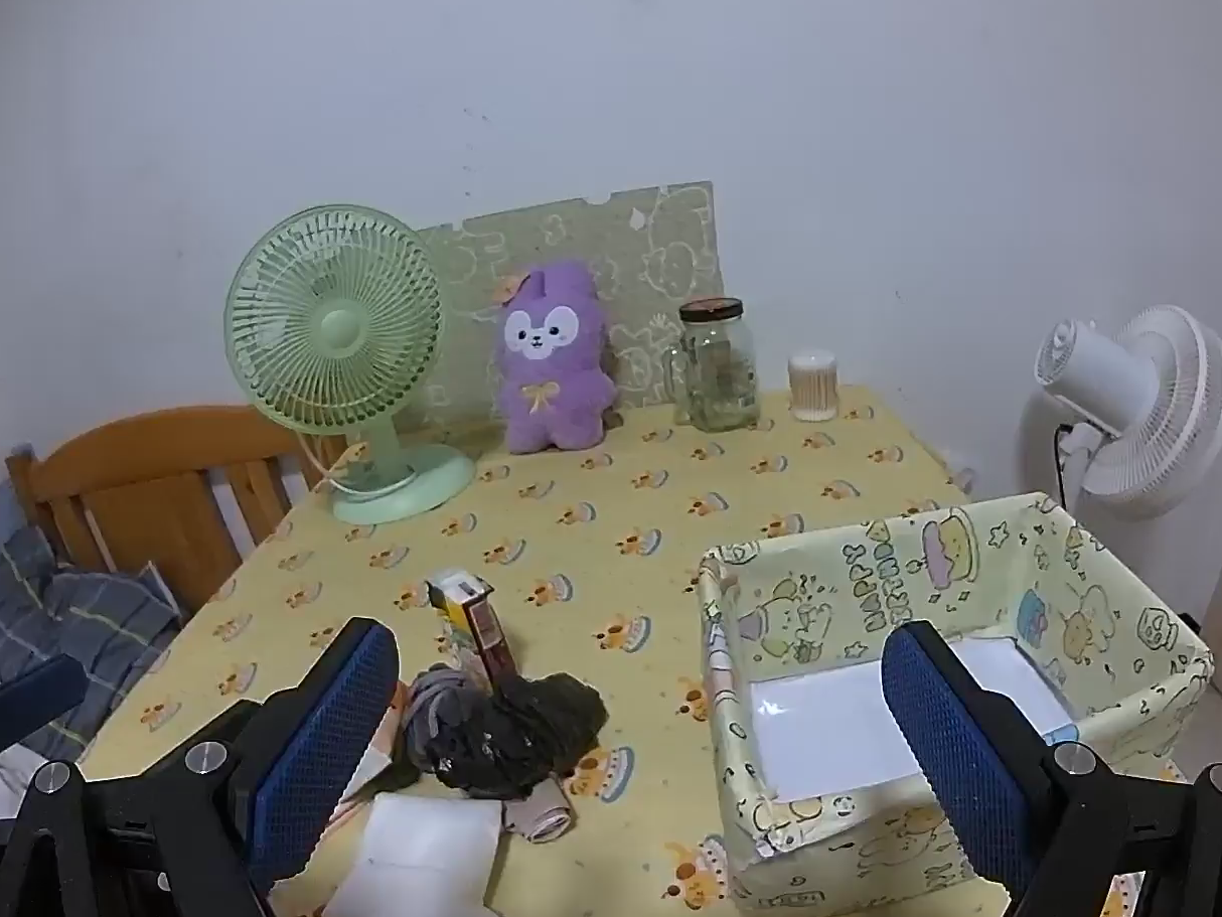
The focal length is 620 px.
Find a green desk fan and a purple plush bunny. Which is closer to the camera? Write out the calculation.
Green desk fan: pixel (332, 310), depth ≈ 48.5 cm
Purple plush bunny: pixel (556, 393), depth ≈ 68.6 cm
Compare the depths: 48.5 < 68.6
Closer to the camera: green desk fan
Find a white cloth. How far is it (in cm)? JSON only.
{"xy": [411, 892], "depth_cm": 20.2}
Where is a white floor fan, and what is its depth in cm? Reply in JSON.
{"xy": [1149, 393], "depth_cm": 56.5}
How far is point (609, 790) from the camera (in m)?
0.280
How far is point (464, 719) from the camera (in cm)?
28.9
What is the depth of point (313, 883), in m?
0.224
